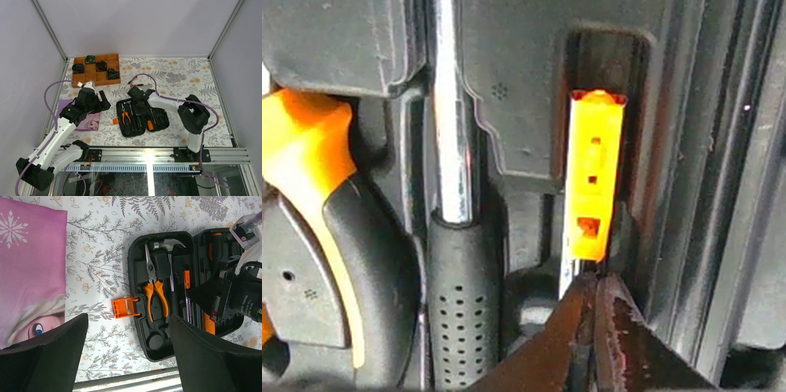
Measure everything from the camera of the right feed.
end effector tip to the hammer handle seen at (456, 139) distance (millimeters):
48
